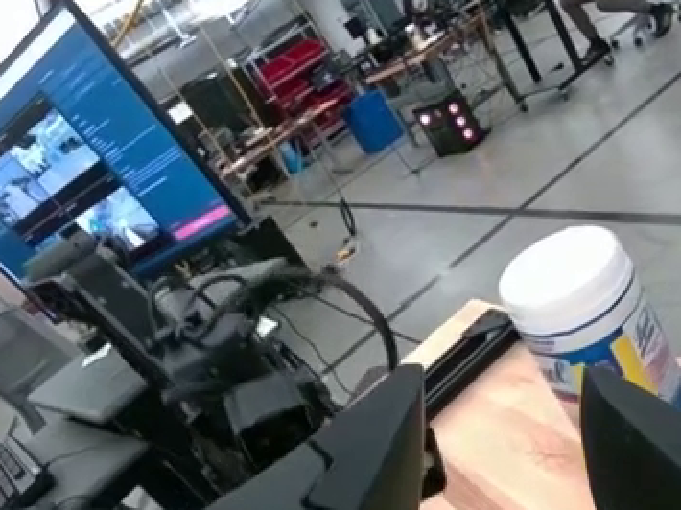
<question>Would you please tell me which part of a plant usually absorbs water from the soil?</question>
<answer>The roots.</answer>
<question>Who is nearer to the camera, point (382, 22) or the white Lysol wipes canister at (599, 321)?</question>
<answer>the white Lysol wipes canister at (599, 321)</answer>
<question>Kindly provide the distance between the white Lysol wipes canister at (599, 321) and point (22, 85). Report lengths in centimeters. Say it as you would aloud.</question>
<answer>one hundred four centimetres</answer>
<question>Tell me how far into the scene point (215, 27) sits, measured from the camera. Report lengths in centimeters. Say it as you would aloud.</question>
<answer>five hundred seventy-five centimetres</answer>
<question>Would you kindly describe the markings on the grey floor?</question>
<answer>The floor has dark straight lines that cross one another.</answer>
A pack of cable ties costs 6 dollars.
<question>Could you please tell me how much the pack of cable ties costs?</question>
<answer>The pack of cable ties costs 6 dollars.</answer>
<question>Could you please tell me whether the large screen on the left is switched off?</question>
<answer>No, it is on.</answer>
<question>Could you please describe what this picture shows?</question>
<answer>A tilted view of a workshop or lab shows dark gripper fingers near a white-lidded canister on a wooden surface, with black robotic equipment, a large screen and cluttered workbenches beyond.</answer>
